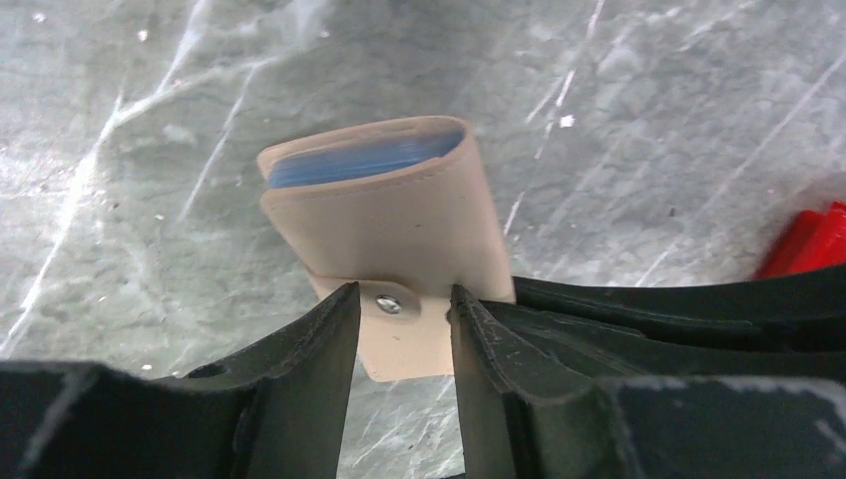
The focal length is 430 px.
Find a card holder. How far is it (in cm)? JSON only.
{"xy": [377, 202], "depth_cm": 12.4}
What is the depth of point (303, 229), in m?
0.14
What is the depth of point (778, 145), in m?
0.27
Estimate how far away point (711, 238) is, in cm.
29.5
